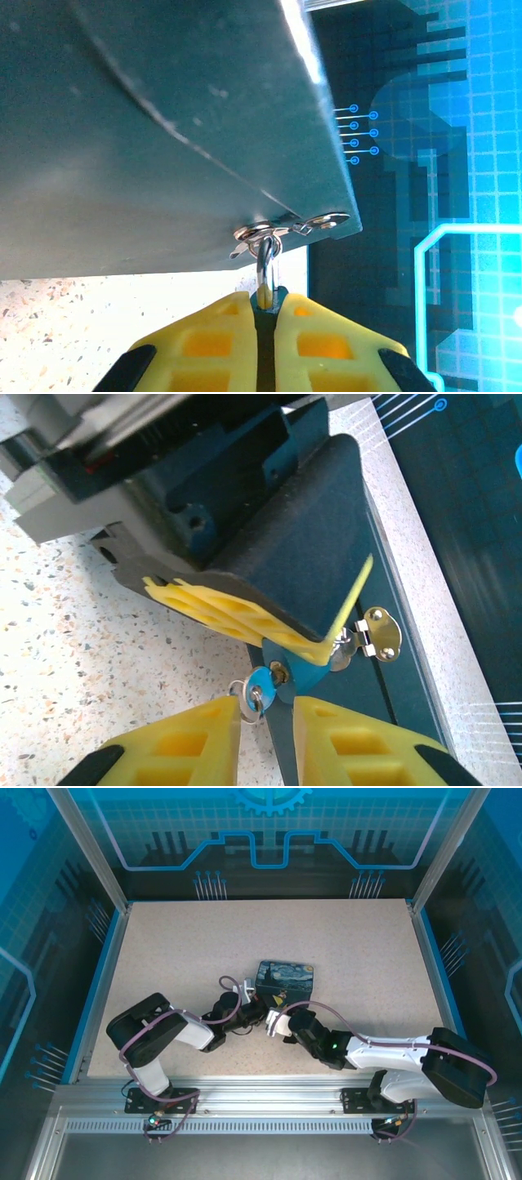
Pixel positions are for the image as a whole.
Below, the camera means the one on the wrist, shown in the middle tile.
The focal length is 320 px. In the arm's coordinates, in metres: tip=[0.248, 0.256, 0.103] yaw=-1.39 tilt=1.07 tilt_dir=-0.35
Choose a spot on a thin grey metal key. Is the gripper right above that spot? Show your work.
Thin grey metal key: pixel (258, 698)
Spot straight below the gripper: (253, 712)
Gap right in the picture ≈ 0.002 m
Gap up in the picture ≈ 0.004 m
Picture right, in the arm's axes = (cos(yaw), sin(yaw)) = (cos(-1.39), sin(-1.39)) = (0.180, -0.984)
Picture up, in the arm's axes = (-sin(yaw), cos(yaw)) = (0.984, 0.180)
Move = gap right * picture right + gap up * picture up = 0.002 * (0.180, -0.984) + 0.004 * (0.984, 0.180) = (0.004, -0.001) m
Target = tip + move = (0.248, 0.256) + (0.004, -0.001) = (0.252, 0.255) m
Distance to move = sqrt(0.004^2 + (-0.001)^2) = 0.004 m
Lined up (within 0.02 m)? 0.004 < 0.02, so yes
